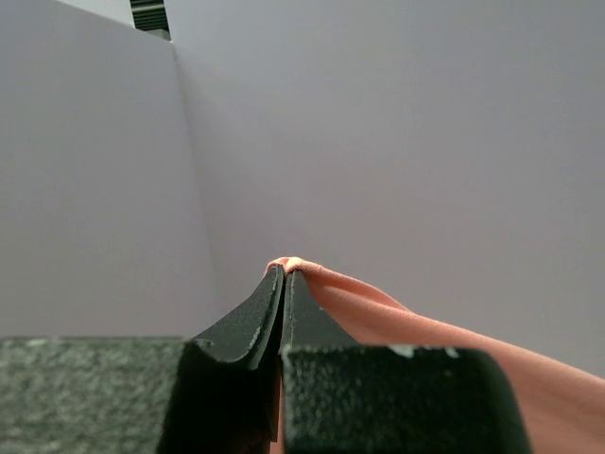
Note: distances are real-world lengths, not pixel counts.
How far does the point at (457,206) sit from the point at (63,316)? Don't use digits.
sixty-seven centimetres
Guess how far the point at (446,265) is from the lens. Don't use digits.
seventy-six centimetres
Depth reading at the point at (256,285)? Don't use digits.
eighty-two centimetres
distance the point at (216,176) and the point at (256,285)
Don't use digits.
twenty-five centimetres
